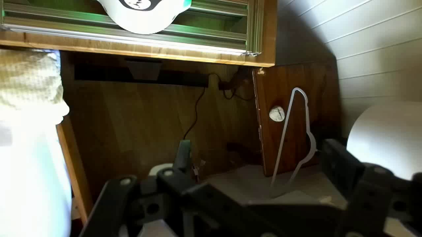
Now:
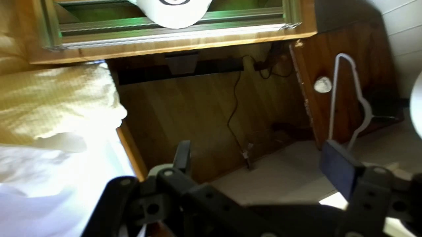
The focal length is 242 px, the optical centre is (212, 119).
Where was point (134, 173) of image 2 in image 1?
[67, 176]
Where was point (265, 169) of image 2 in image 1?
hidden
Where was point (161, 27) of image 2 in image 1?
[121, 28]
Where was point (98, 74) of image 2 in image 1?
[43, 63]
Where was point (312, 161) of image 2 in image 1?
[259, 185]
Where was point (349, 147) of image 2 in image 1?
[293, 176]
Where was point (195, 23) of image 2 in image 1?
[158, 32]
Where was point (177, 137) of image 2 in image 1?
[129, 143]
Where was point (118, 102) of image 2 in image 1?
[61, 98]
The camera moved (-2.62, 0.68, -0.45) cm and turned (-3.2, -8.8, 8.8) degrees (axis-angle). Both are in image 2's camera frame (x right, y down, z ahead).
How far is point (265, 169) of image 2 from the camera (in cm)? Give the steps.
Match in image 1: hidden, so can't triangulate
Estimated depth ≈ 123.6 cm
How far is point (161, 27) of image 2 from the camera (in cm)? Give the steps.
Match in image 1: (121, 28)
Lens distortion: small
Corrected for the turn = (121, 28) rotated by (3.2, 8.8, -8.8) degrees = (147, 29)
Disparity in x = 147 − 161 = -14 px
Pixels from centre = 147 − 212 = -65 px
Depth = (focal length × move right − pixels from centre × move ahead) ÷ disparity = (242 × (-2.62) − (-65) × (-0.45)) ÷ (-14) = (-634.04 − 29.25) ÷ (-14) = -663.29 ÷ (-14) = 47.4 cm
